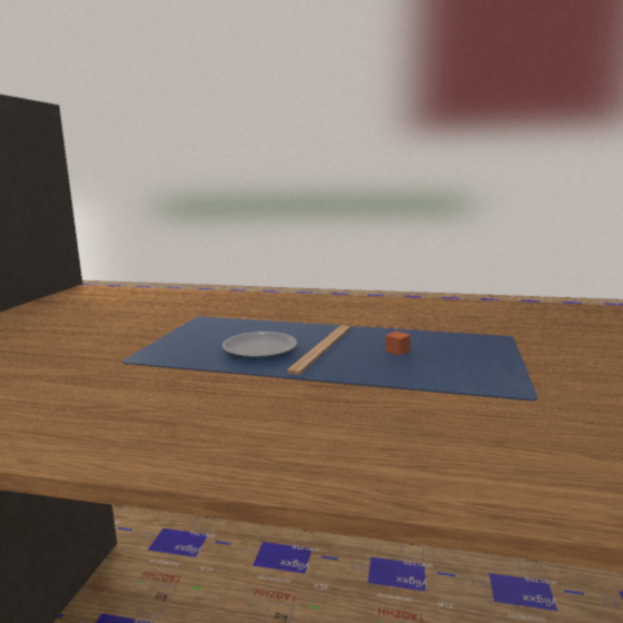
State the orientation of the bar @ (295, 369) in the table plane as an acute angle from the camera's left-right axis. About 68°
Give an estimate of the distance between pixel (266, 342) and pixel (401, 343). About 254 mm
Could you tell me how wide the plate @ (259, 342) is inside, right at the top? About 128 mm
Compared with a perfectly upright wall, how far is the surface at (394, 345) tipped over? About 0°
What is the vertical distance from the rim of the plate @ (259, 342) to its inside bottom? About 10 mm
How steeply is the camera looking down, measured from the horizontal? About 15°
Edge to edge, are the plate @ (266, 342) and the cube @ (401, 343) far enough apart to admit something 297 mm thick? Nope
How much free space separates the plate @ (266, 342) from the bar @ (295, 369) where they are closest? About 29 mm
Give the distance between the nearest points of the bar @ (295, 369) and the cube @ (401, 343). About 101 mm
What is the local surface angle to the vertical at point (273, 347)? About 86°
